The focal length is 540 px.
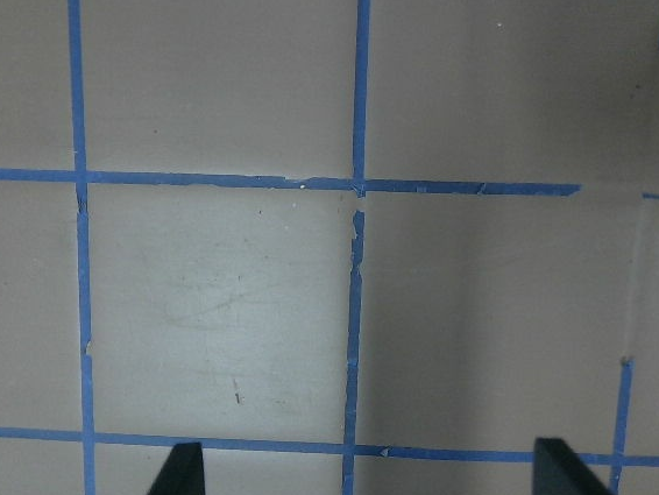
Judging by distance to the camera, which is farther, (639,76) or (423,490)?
(423,490)

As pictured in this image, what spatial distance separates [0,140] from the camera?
1.506 ft

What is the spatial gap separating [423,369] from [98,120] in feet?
1.16

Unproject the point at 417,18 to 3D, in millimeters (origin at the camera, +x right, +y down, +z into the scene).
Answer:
(71, -185, 439)

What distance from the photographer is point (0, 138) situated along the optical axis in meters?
0.46

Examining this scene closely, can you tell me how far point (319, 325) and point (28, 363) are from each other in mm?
268

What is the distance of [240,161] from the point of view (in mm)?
457

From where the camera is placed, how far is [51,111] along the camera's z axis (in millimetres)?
455

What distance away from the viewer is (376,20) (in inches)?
17.32

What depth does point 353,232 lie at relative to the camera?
1.516 feet

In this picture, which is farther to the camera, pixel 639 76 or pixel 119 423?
pixel 119 423

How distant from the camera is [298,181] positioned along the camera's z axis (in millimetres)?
458

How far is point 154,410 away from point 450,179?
0.33 metres

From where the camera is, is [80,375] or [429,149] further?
[80,375]

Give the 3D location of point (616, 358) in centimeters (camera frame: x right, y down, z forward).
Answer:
(25.1, 9.7, 47.1)

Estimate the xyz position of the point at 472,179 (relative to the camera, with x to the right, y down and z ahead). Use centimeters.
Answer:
(12.0, -5.7, 45.5)

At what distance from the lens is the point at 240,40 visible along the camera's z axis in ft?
1.46

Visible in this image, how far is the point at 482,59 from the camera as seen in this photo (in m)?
0.44

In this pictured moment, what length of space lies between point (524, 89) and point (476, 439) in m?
0.31

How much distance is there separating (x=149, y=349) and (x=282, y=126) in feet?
0.76

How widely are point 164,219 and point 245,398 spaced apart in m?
0.17
